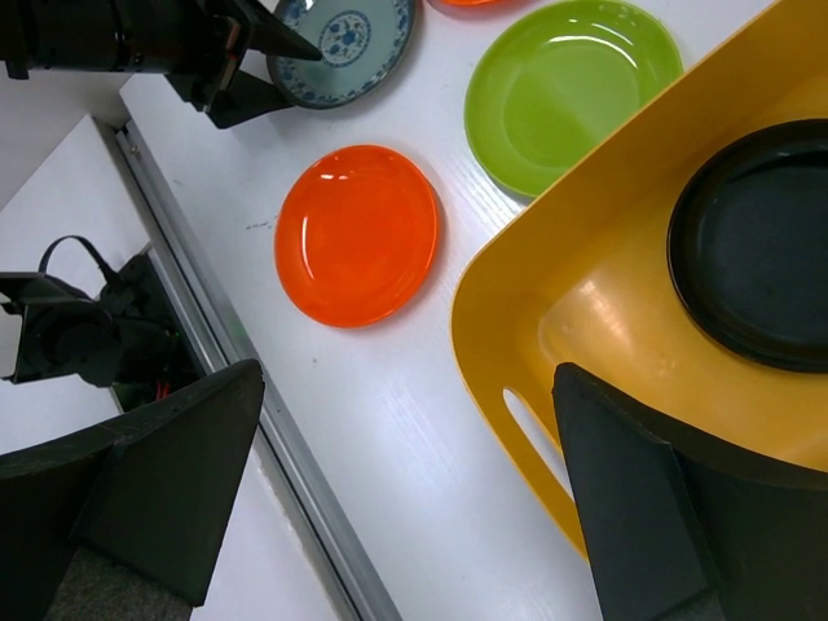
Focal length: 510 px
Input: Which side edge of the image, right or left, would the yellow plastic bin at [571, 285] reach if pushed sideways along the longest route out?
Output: Left
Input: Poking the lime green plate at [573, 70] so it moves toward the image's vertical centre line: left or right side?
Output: Right
